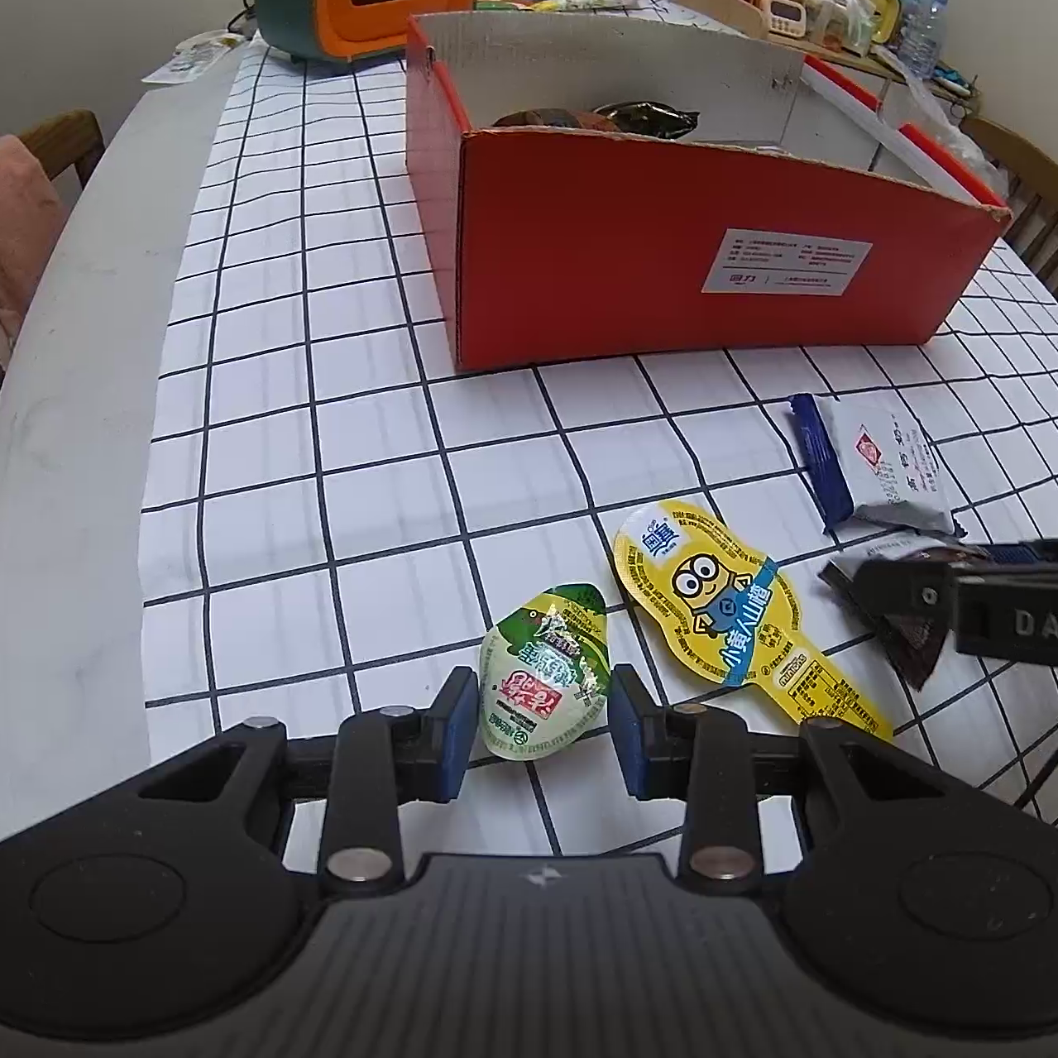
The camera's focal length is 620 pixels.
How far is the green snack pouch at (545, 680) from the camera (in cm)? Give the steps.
True size ≈ 4.3 cm
Opposite edges: (542, 592), (548, 756)
Size in pixels = √((548 - 542)² + (756 - 592)²) = 164 px
Distance = focal length · true size / size in pixels = 620 · 4.3 / 164 = 16.3 cm
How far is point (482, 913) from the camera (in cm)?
5.2
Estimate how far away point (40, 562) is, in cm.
19.1
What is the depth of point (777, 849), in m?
0.166
